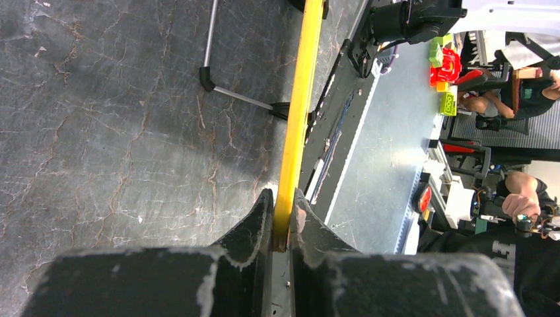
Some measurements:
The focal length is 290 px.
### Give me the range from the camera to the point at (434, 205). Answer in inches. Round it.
35

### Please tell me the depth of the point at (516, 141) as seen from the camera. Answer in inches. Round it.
98

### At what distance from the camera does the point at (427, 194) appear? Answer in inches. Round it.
31

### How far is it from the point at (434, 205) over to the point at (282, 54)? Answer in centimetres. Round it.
76

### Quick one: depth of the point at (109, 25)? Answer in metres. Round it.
0.23

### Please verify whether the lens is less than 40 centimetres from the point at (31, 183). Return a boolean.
true

